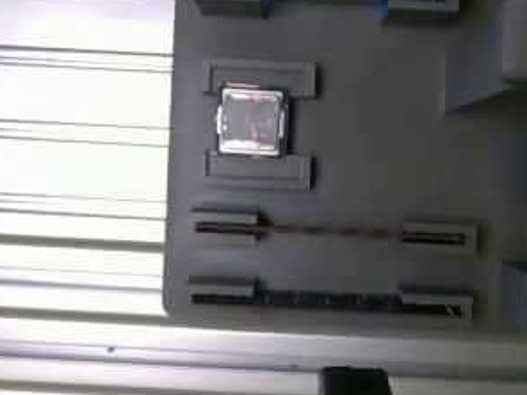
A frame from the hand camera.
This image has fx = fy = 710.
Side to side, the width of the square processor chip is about four centimetres.
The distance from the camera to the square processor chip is thirty-six centimetres.
